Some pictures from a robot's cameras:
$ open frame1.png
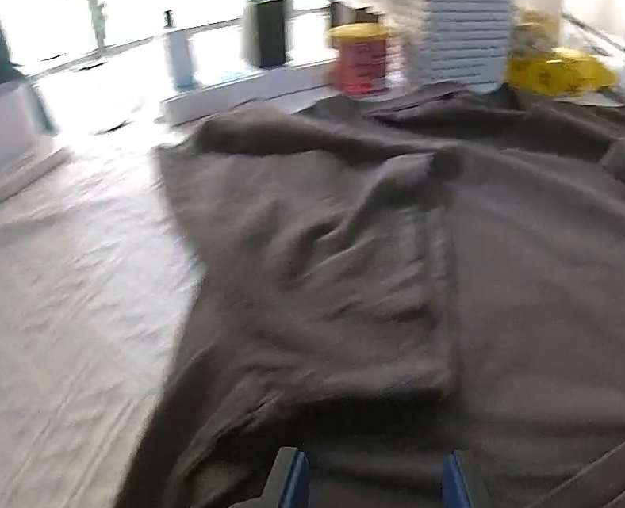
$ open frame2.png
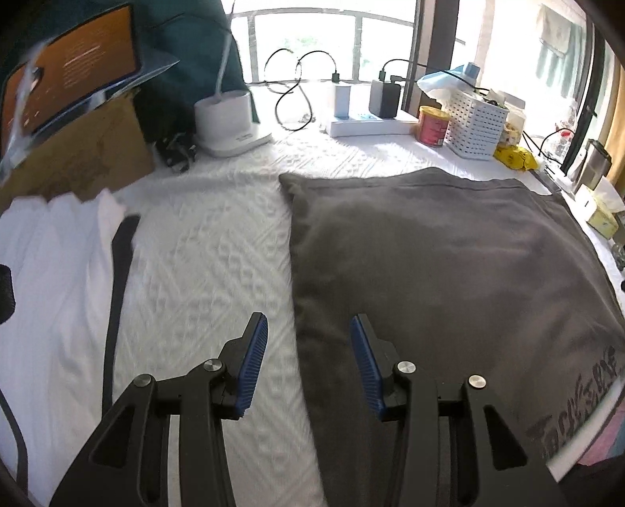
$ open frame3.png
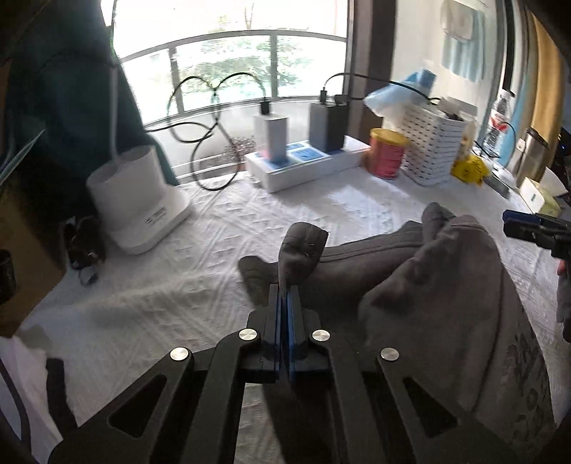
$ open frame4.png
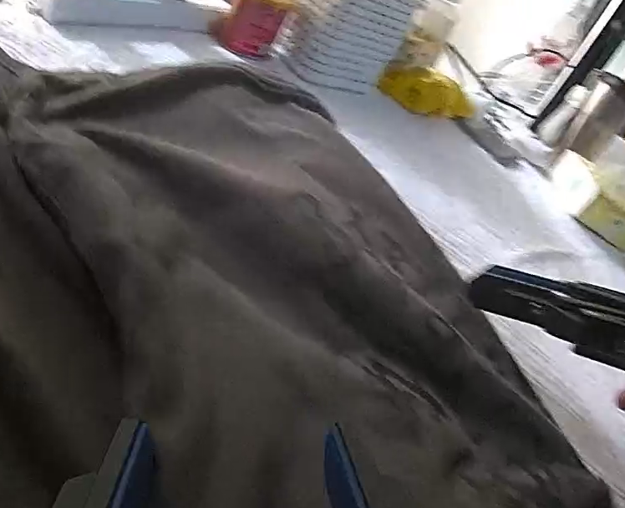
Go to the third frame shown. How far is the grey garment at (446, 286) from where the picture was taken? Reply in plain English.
About 13.1 cm from the camera.
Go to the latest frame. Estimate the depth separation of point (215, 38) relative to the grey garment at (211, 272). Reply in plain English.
26.3 cm farther.
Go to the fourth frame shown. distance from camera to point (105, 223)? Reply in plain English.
About 17.0 cm.
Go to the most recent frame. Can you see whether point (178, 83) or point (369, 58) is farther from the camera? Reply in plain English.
The more distant is point (369, 58).
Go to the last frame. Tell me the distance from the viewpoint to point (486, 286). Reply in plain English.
It's roughly 24.5 cm from the lens.
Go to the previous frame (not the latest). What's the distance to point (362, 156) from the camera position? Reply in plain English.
Looks like 30.3 cm.
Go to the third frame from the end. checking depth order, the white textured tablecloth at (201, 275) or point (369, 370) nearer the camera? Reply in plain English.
That would be point (369, 370).
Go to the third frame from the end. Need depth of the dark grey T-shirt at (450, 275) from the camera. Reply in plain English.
Maybe 18.5 cm.
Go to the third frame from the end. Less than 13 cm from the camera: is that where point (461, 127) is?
no
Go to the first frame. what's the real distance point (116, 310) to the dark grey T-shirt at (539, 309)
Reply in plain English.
My estimate is 20.7 cm.
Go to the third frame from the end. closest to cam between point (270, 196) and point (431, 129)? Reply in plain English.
Point (270, 196) is in front.
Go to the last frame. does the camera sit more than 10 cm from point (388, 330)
yes
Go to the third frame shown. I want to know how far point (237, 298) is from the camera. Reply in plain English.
It's roughly 16.1 cm from the lens.
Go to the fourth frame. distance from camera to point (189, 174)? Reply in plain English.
Maybe 22.0 cm.
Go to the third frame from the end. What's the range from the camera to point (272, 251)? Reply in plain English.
I'd say 20.3 cm.
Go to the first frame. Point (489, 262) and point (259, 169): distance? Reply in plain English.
Best guess: 15.8 cm.
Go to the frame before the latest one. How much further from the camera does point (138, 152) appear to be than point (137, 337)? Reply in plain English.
That's about 7.0 cm.
